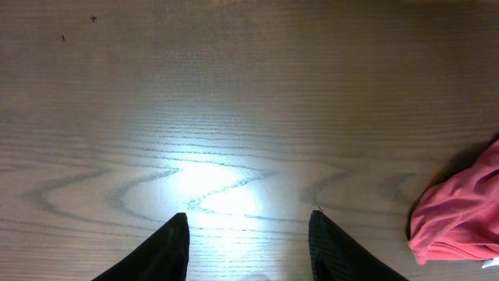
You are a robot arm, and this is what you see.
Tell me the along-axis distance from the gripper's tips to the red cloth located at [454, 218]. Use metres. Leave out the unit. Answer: 0.150
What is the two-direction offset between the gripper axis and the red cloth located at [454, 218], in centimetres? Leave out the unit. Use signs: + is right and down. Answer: (23.4, 12.7)
